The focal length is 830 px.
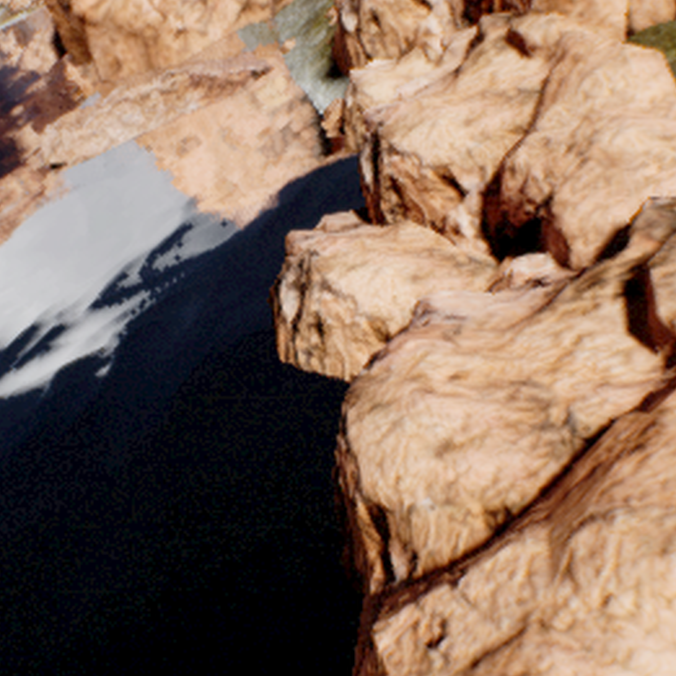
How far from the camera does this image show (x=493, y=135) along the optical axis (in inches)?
862

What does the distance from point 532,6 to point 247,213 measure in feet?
38.9

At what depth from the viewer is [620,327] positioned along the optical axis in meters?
13.7

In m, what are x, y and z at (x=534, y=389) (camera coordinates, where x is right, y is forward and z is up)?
(2.84, 13.06, -0.69)

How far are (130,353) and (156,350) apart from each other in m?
1.02

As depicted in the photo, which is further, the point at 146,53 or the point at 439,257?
the point at 146,53

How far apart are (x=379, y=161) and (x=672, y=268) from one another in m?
12.2

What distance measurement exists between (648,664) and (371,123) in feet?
68.0

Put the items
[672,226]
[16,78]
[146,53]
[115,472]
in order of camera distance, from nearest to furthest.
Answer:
[672,226]
[115,472]
[146,53]
[16,78]

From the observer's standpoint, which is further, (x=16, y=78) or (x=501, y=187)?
(x=16, y=78)

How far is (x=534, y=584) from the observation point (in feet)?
31.2

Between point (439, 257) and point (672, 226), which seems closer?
point (672, 226)

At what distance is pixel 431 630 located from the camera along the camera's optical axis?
31.5 feet

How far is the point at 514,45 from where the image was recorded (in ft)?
81.6

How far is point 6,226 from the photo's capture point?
3935 cm

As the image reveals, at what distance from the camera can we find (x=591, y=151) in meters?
18.1

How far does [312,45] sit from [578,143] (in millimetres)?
26663

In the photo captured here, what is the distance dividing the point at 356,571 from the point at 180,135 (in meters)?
30.1

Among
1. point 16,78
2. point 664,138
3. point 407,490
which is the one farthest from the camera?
point 16,78

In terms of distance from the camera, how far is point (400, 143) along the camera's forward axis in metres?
23.1

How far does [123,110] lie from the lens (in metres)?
42.7

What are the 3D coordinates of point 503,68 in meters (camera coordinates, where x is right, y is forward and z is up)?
(4.69, 24.44, 7.99)

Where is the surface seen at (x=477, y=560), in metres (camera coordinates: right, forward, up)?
(1.55, 10.31, -2.54)
